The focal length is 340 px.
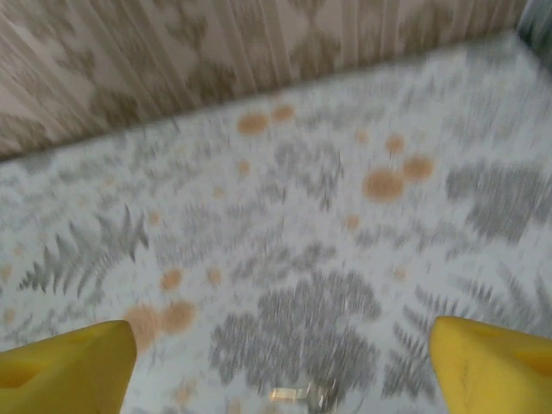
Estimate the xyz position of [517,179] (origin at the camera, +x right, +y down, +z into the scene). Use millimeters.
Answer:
(233, -26, 325)

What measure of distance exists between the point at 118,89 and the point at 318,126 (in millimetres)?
268

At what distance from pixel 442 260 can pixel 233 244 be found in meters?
0.200

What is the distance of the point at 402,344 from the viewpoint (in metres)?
0.273

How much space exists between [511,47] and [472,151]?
17.4 cm

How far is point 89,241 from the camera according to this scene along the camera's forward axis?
0.384m

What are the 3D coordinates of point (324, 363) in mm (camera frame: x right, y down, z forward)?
(38, 130, 277)

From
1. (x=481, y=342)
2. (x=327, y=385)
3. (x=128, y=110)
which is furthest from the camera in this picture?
(x=128, y=110)

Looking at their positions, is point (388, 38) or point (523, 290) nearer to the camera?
point (523, 290)

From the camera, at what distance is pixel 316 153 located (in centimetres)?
38.5

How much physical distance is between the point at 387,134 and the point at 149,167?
29.1cm

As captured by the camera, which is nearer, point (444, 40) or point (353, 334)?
point (353, 334)

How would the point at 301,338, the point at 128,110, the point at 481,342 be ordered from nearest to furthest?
the point at 481,342, the point at 301,338, the point at 128,110

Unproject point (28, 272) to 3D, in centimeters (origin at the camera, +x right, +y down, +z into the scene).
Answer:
(-28.5, 7.5, 37.9)

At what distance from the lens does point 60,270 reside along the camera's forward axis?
0.372 metres

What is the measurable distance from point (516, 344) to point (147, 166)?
1.384 feet

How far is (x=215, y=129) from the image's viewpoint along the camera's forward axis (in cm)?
43.5

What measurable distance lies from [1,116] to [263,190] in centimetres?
38.2

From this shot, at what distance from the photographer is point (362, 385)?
264 mm

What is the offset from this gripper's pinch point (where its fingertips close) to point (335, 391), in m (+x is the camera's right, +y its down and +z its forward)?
(0.044, 0.111, 0.172)

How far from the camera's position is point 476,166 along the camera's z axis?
13.38 inches

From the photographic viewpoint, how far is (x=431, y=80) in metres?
0.408

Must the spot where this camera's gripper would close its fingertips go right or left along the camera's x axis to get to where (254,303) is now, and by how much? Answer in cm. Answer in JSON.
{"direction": "left", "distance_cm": 2.3}

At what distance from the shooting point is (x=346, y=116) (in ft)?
1.331

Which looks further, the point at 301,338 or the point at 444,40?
the point at 444,40

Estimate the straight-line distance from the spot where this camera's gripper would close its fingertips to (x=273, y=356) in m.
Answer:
0.215

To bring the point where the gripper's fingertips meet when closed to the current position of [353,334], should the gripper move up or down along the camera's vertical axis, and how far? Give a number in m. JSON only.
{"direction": "down", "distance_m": 0.072}
